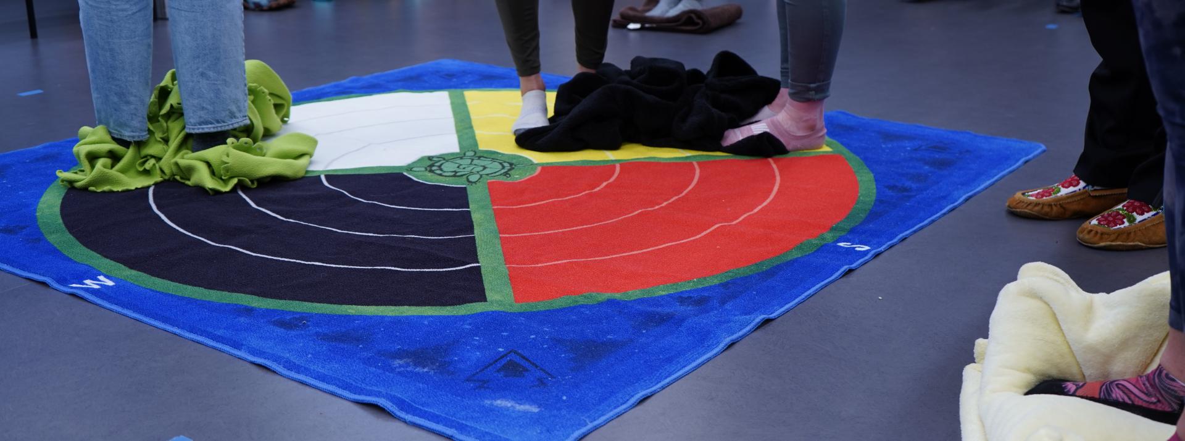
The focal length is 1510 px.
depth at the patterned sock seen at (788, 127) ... 3.48 metres
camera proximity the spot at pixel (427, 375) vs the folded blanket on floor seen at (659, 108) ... the spot at pixel (427, 375)
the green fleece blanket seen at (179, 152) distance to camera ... 3.31 metres
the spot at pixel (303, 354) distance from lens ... 2.46 metres
